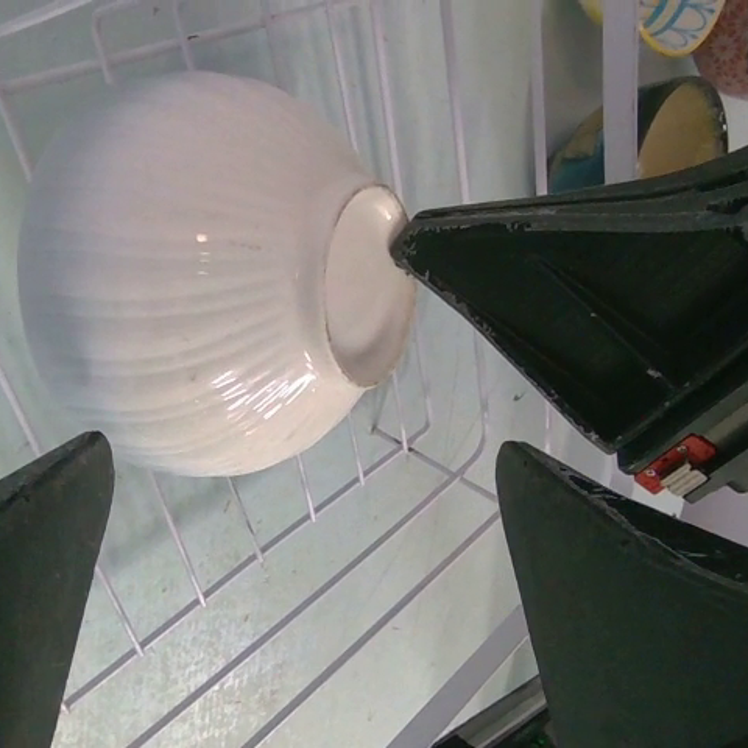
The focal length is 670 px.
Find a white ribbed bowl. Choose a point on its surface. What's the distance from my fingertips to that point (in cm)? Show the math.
Where the fingertips would meet: at (300, 456), depth ≈ 14.9 cm
White ribbed bowl: at (218, 295), depth ≈ 14.9 cm
Ahead = object depth - fingertip depth = 14.9 - 14.9 = 0.0 cm
Right of the fingertips ≈ -1.8 cm
Down from the fingertips ≈ -3.6 cm
Distance = √(ahead² + right² + down²) = √(0.0² + (-1.8)² + (-3.6)²) = 4.0 cm
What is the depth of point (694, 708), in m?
0.07
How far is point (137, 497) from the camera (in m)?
0.26
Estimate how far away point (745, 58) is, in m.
0.39
